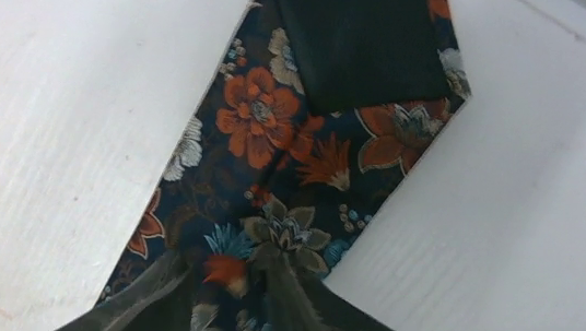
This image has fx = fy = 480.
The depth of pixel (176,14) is 18 cm.
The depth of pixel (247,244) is 17 cm.
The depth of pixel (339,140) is 17 cm.
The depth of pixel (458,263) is 18 cm.
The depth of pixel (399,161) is 17 cm.
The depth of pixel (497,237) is 18 cm.
